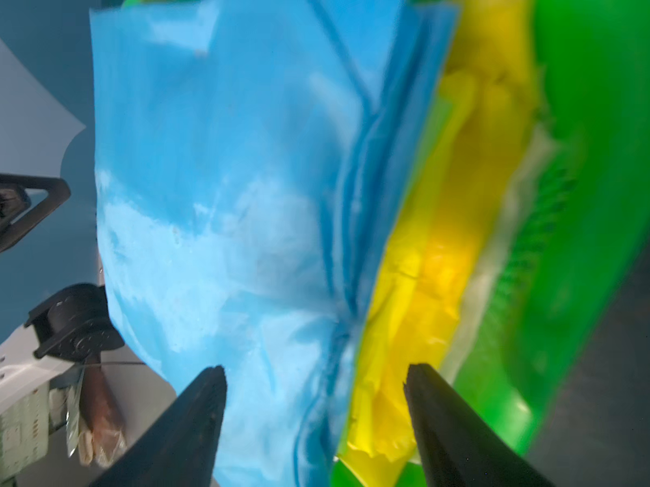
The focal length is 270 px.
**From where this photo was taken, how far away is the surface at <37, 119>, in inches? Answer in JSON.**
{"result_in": 17.7}

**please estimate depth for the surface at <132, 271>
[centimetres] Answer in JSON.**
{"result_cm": 17.0}

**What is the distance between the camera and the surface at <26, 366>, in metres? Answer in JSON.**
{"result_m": 0.302}

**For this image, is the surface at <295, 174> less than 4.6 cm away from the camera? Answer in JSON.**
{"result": false}

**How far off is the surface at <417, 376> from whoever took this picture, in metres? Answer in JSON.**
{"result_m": 0.095}

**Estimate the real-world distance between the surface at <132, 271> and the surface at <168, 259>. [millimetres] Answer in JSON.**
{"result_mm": 48}

